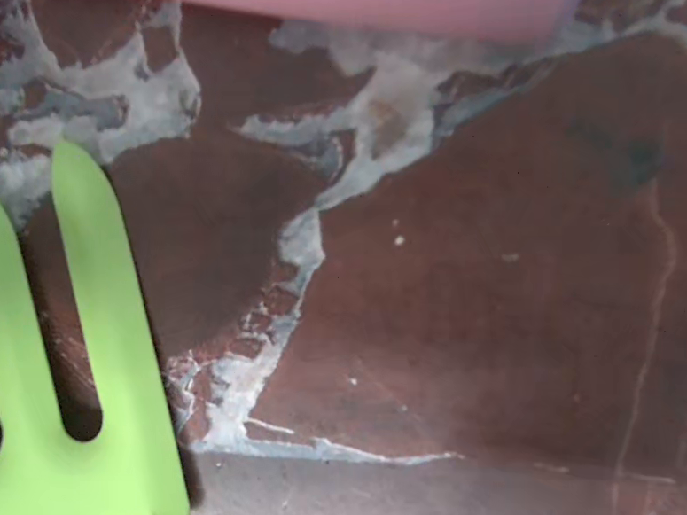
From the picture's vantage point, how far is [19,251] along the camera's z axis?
13.5cm

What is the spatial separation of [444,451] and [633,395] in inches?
1.41

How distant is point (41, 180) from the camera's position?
0.133m

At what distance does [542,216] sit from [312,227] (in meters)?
0.043

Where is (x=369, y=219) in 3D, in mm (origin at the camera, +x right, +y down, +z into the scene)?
(4, -6, 125)

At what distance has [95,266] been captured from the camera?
13.0 centimetres

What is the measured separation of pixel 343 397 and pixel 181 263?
45 mm

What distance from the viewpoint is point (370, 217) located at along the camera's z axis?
12.5 centimetres

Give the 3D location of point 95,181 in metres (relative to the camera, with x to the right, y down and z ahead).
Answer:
(-0.056, -0.016, 0.130)

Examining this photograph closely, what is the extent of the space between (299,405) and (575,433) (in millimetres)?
55

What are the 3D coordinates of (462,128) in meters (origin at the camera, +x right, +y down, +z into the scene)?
(0.021, -0.021, 0.122)

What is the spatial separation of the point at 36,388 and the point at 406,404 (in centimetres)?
8.6

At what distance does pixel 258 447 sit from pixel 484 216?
66 millimetres

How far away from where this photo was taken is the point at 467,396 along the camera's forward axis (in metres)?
0.126

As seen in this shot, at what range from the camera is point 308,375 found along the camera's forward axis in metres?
0.130

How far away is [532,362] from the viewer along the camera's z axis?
124 millimetres

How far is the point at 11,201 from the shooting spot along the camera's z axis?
13.4cm

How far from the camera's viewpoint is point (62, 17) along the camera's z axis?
12.9 cm
